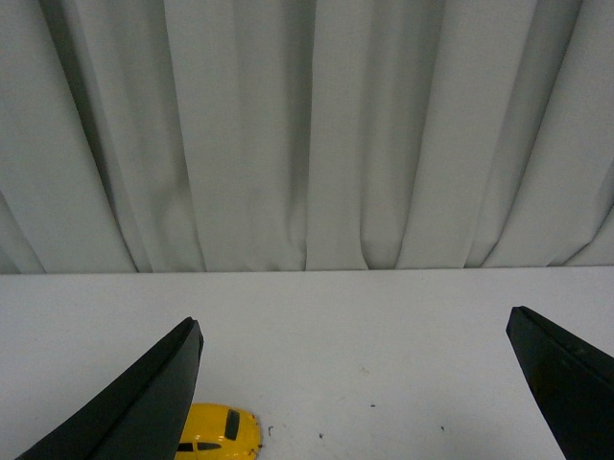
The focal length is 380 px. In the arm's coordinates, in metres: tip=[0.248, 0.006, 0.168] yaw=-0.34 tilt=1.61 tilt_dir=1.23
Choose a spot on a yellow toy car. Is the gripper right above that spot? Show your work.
Yellow toy car: at (214, 431)
Going straight down, the gripper lands: below the picture
Error right in the picture ≈ -0.091 m
Error up in the picture ≈ 0.128 m
Picture right, in the arm's axes = (cos(yaw), sin(yaw)) = (cos(-0.34), sin(-0.34)) = (0.943, -0.333)
Picture up, in the arm's axes = (-sin(yaw), cos(yaw)) = (0.333, 0.943)
Move = error right * picture right + error up * picture up = -0.091 * (0.943, -0.333) + 0.128 * (0.333, 0.943) = (-0.043, 0.151) m
Goal = tip + move = (0.248, 0.006) + (-0.043, 0.151) = (0.205, 0.157) m
Distance to move = sqrt((-0.043)^2 + 0.151^2) = 0.157 m
Lined up (within 0.02 m)? 0.157 >= 0.02, so no
